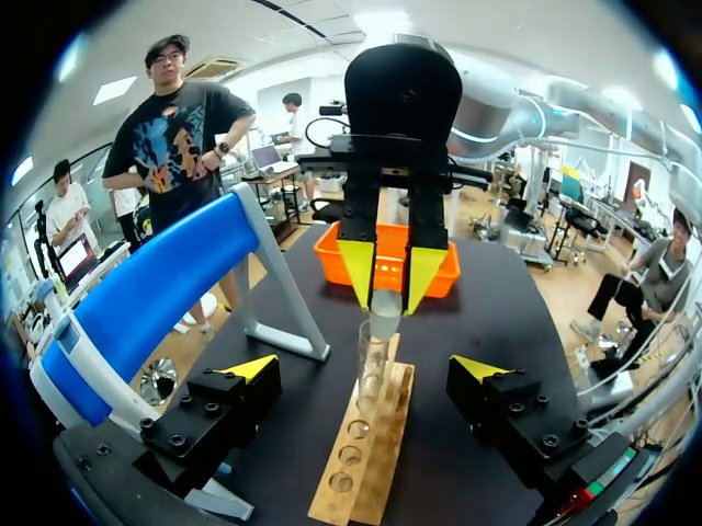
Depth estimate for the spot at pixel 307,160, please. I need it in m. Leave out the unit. 0.146
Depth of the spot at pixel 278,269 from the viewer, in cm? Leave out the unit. 26.5
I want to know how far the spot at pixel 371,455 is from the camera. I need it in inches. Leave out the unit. 8.5
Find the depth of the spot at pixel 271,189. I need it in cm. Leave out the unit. 278.8
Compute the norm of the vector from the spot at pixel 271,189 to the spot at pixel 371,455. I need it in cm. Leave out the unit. 314.5
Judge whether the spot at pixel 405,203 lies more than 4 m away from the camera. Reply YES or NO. NO
